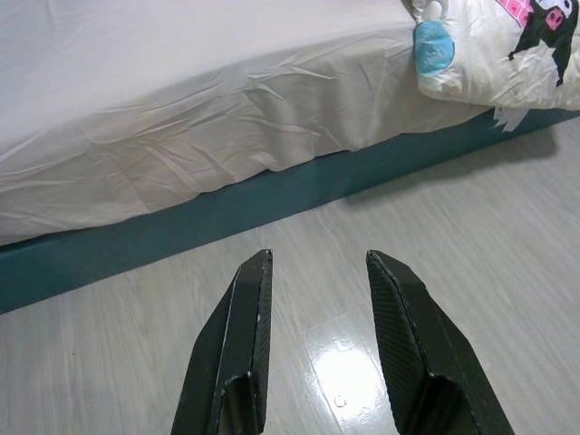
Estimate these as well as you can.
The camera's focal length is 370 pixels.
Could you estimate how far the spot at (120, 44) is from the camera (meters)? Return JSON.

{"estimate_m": 0.629}

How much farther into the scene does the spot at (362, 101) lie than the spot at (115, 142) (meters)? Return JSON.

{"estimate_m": 0.116}

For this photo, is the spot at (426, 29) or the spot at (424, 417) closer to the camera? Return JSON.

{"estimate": "spot at (424, 417)"}

